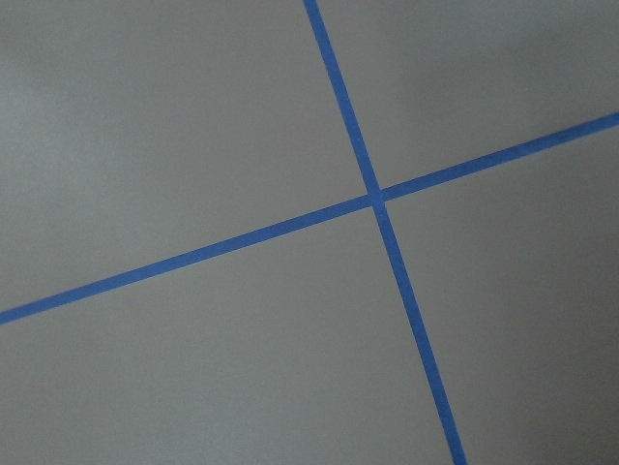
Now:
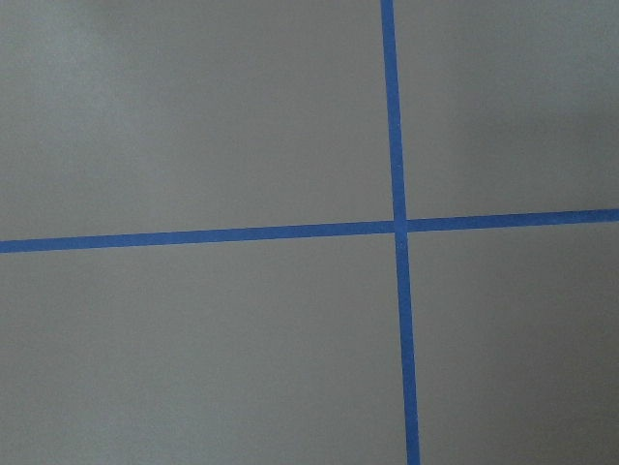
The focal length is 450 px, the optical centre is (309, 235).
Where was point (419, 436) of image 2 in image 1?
[448, 398]
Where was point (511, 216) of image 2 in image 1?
[481, 159]
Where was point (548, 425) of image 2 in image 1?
[573, 354]
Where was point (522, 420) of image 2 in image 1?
[546, 356]
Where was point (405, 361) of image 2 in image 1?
[415, 329]
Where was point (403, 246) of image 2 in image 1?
[384, 216]
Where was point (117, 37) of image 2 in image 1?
[52, 87]
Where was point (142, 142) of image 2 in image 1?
[103, 183]
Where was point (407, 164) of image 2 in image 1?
[366, 135]
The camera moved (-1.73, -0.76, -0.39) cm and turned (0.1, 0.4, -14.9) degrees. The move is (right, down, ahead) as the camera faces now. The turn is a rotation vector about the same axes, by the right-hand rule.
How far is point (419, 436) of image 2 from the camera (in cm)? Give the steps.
Same point in image 1: (448, 398)
Lens distortion: small
With the camera's turn undone = (448, 398) rotated by (-0.1, -0.4, 14.9) degrees = (398, 428)
Disparity in x = 398 - 419 = -21 px
Pixels from centre = 398 - 309 = 89 px
Depth = (focal length * move right - pixels from centre * move ahead) / disparity = (450 * (-1.73) - 89 * (-0.39)) / (-21) = (-778.5 - (-34.71)) / (-21) = -743.79 / (-21) = 35.4 cm
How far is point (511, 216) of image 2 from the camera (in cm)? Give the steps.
Same point in image 1: (481, 159)
Lens distortion: small
With the camera's turn undone = (481, 159) rotated by (-0.1, -0.4, 14.9) degrees = (491, 206)
Disparity in x = 491 - 511 = -20 px
Pixels from centre = 491 - 309 = 182 px
Depth = (focal length * move right - pixels from centre * move ahead) / disparity = (450 * (-1.73) - 182 * (-0.39)) / (-20) = (-778.5 - (-70.98)) / (-20) = -707.52 / (-20) = 35.4 cm
